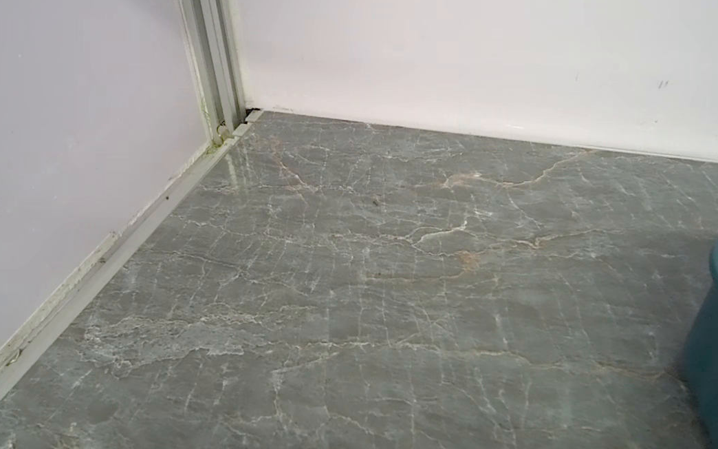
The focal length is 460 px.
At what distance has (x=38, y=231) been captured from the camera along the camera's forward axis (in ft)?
1.032

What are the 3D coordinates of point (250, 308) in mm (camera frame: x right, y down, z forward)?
(-66, 47, 274)

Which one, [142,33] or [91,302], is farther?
[142,33]

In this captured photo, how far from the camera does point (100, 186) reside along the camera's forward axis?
0.364 meters

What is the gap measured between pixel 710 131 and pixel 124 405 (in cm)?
47.4

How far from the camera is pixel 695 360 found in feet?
0.718

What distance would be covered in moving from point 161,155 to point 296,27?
6.73 inches

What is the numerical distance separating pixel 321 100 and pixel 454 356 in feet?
1.028

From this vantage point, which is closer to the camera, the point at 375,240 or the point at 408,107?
the point at 375,240

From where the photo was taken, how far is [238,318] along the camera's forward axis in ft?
0.878

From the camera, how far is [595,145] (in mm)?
430

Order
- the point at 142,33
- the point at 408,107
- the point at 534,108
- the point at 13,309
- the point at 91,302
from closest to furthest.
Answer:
the point at 91,302 → the point at 13,309 → the point at 142,33 → the point at 534,108 → the point at 408,107

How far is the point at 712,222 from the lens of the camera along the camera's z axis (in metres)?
0.324

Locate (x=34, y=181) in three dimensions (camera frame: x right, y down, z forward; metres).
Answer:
(-0.222, -0.027, 0.307)

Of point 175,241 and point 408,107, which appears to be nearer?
point 175,241

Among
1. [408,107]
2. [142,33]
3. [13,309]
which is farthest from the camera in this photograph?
[408,107]

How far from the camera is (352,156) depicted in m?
0.399

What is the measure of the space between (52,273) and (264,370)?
0.200 metres

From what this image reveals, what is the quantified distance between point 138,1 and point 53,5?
0.083 m

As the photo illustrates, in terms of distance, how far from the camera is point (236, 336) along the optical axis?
10.17 inches

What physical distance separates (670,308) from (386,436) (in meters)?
0.176

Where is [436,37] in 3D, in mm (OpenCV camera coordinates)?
(67, -152, 422)

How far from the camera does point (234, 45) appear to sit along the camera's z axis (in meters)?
0.475
